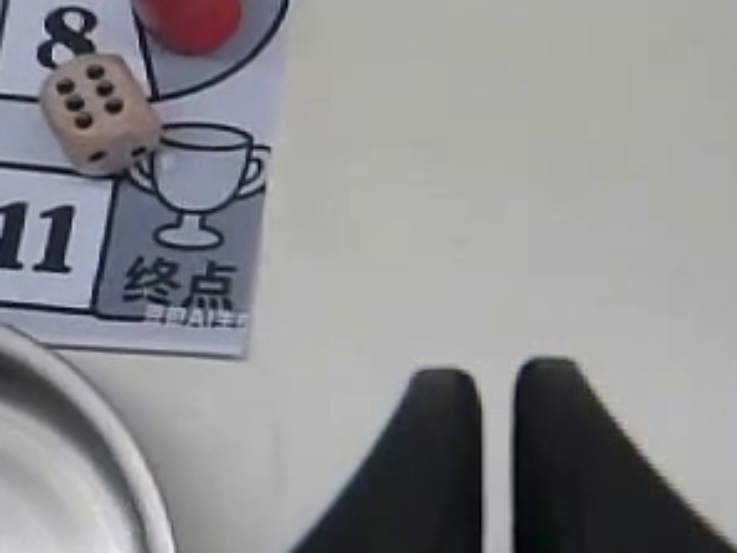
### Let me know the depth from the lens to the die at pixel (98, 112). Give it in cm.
~37.3 cm

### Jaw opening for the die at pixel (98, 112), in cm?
~2.9 cm

